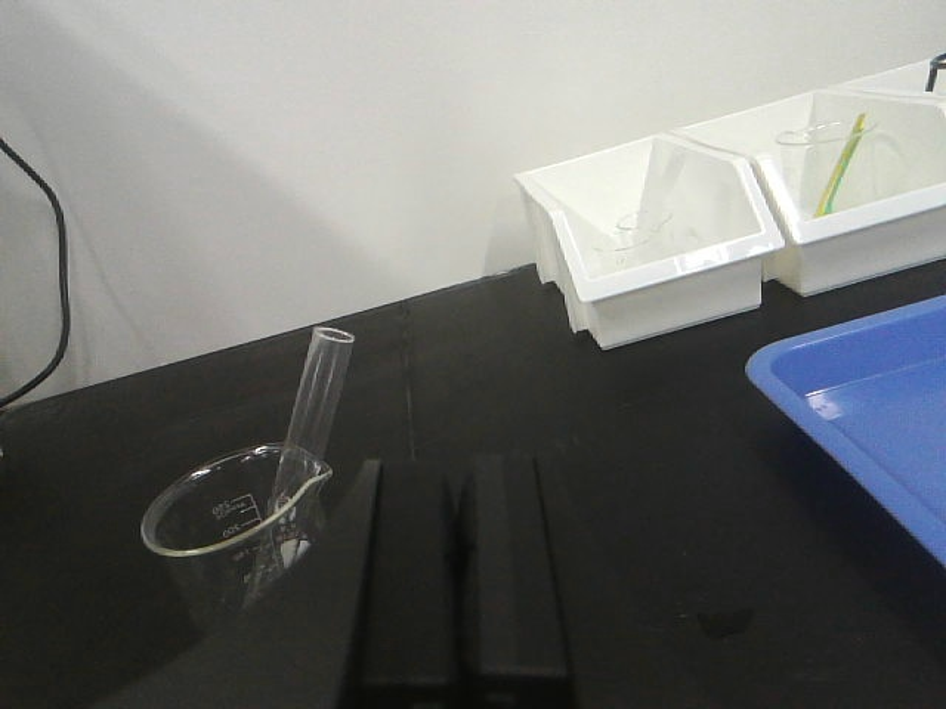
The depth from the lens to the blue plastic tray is 44 centimeters.
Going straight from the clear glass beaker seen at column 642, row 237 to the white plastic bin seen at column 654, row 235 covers 2 centimeters.
